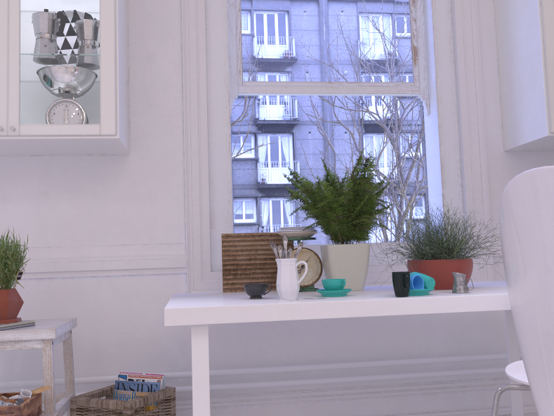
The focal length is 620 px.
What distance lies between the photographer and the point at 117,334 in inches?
108

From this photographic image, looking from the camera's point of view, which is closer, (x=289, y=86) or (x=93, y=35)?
(x=93, y=35)

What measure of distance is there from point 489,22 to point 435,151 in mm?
702

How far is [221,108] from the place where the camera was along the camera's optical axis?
2918 millimetres

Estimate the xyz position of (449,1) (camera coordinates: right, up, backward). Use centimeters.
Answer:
(87, 104, -311)

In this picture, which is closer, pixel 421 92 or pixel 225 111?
pixel 225 111

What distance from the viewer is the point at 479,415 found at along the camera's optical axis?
112 inches

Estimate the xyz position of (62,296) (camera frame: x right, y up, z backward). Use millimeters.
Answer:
(-936, -384, -2724)

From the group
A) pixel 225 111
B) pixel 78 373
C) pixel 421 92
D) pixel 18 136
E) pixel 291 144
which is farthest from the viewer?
pixel 291 144

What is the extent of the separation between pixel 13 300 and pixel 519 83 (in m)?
2.35

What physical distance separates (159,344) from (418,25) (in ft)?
6.65

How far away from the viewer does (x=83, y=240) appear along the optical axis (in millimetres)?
2754

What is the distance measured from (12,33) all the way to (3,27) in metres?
0.04

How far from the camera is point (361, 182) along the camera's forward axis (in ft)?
7.39

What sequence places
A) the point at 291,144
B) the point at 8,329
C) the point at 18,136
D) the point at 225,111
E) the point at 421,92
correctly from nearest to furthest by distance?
the point at 8,329
the point at 18,136
the point at 225,111
the point at 421,92
the point at 291,144

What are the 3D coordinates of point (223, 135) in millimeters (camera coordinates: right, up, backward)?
(-250, 340, -2909)

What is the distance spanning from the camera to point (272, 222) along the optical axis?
6244mm

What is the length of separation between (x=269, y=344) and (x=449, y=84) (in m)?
1.54

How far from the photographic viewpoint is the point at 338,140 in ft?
21.0

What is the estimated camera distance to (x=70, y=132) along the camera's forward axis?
240 cm

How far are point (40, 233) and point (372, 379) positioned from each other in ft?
5.27

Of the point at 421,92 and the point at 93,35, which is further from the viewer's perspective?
the point at 421,92

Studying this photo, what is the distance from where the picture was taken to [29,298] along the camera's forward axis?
2706mm
